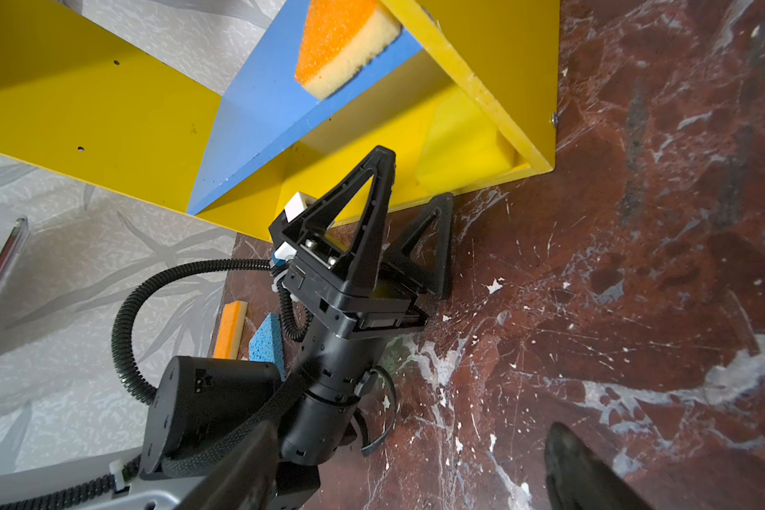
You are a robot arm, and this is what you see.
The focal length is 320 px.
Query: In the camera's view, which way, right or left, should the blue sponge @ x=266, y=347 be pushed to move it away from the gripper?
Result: left
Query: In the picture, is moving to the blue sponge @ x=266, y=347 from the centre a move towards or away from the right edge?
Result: away from
